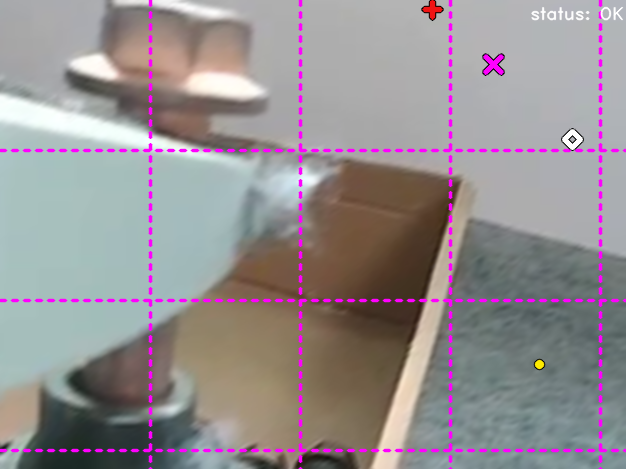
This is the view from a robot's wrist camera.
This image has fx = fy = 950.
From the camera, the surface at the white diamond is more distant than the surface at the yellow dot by 0.062 metres.
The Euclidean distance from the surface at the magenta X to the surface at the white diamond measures 0.048 metres.
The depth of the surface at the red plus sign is 0.430 metres.
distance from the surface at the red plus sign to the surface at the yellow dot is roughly 0.161 metres
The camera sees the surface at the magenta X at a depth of 0.433 metres.
